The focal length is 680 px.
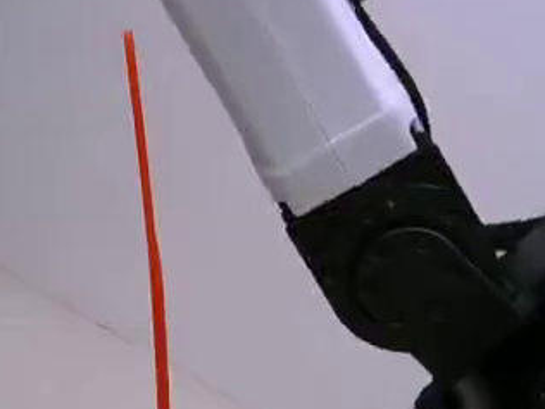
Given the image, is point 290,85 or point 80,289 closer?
point 290,85

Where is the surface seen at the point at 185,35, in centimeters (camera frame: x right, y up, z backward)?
(-3.2, 6.0, -24.7)

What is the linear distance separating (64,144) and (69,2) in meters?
0.156

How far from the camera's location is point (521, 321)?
0.231m

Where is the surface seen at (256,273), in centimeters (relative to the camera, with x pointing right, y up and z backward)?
(-2.1, -8.5, -83.1)

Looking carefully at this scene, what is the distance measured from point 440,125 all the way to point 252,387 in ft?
1.276

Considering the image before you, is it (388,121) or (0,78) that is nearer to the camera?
(388,121)

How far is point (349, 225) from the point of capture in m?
0.236

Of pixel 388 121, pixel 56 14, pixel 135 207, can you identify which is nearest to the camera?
pixel 388 121

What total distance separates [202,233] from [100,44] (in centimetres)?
24.7

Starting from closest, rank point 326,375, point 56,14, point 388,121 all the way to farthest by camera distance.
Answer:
point 388,121 → point 56,14 → point 326,375

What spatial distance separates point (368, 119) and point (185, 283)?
624mm

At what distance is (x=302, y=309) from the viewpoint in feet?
2.774

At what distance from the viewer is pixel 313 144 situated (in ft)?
0.772

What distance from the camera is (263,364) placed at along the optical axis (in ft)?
2.817

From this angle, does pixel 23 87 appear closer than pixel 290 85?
No

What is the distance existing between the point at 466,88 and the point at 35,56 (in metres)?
0.480

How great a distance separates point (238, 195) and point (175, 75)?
15.6cm

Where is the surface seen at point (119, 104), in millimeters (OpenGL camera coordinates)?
(-176, 115, -775)

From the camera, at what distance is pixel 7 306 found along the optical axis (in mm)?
741

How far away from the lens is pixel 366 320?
238 mm

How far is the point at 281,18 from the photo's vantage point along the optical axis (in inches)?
9.23

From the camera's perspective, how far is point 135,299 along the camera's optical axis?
82.8 cm
